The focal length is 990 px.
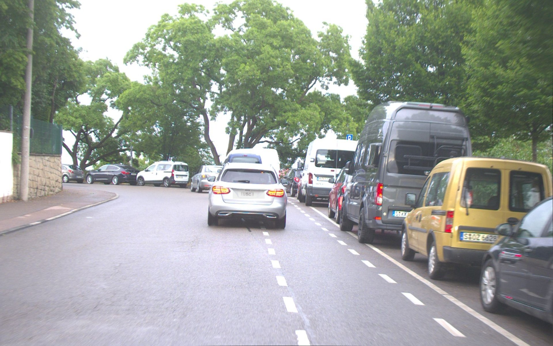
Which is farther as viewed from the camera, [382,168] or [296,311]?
[382,168]

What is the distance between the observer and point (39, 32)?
110ft

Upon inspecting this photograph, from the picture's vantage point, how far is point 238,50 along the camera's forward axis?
6331cm

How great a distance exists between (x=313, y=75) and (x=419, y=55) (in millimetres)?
39349

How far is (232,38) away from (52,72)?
29.4 metres

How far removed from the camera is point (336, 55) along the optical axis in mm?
67785

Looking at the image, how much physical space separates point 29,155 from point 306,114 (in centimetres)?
3184

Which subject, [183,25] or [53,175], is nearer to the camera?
[53,175]

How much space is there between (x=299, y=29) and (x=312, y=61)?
234cm

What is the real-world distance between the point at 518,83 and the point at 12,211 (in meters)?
15.0

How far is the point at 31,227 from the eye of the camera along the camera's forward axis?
21.9 meters

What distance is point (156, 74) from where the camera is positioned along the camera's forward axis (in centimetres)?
7812

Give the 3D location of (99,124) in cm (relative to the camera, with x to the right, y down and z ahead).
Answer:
(-1380, -354, 7779)

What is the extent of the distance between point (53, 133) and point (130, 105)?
32.7 m

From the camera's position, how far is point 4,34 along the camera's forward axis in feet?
108

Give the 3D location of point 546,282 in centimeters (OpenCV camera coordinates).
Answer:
(255, 105, 927)

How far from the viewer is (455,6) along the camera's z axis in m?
25.1

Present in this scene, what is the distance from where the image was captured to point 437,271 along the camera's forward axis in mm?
14145

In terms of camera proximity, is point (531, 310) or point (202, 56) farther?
point (202, 56)

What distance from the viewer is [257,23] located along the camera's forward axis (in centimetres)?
6879

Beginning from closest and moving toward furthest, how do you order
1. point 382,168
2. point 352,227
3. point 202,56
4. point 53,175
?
point 382,168 < point 352,227 < point 53,175 < point 202,56

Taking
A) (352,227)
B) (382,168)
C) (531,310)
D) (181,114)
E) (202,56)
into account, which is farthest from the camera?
(181,114)

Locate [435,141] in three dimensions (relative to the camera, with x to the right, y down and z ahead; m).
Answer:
(3.08, -0.53, 18.94)
